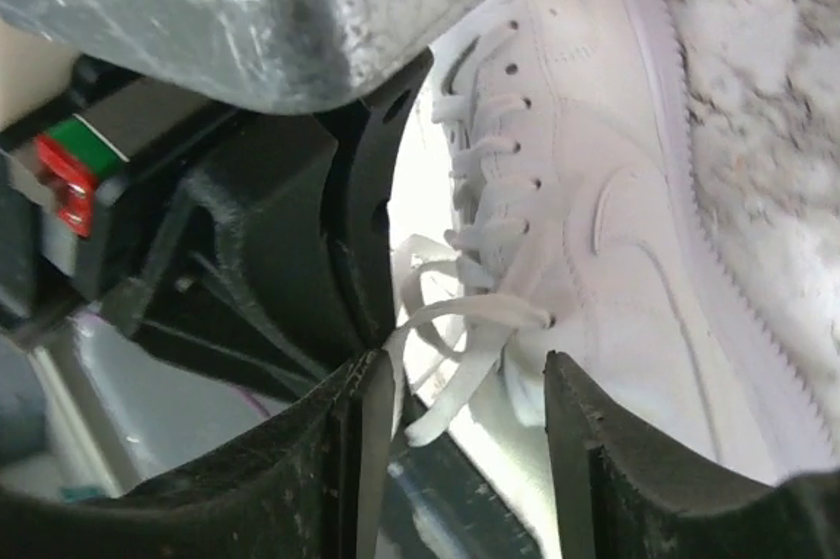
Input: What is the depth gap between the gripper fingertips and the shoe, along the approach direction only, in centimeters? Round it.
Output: 3 centimetres in the pointing direction.
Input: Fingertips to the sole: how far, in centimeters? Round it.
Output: My estimate: 13 centimetres.
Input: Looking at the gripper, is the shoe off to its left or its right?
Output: Right, no doubt.
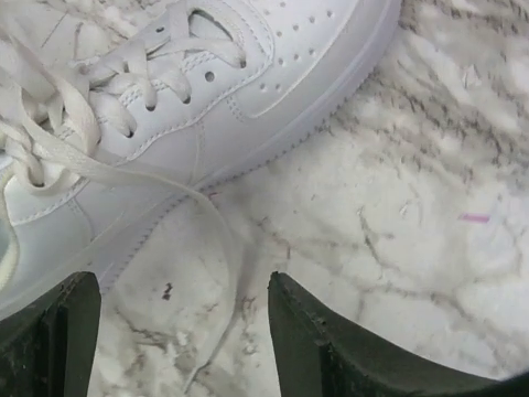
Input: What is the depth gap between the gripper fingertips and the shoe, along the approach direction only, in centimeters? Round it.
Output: 8 centimetres in the pointing direction.
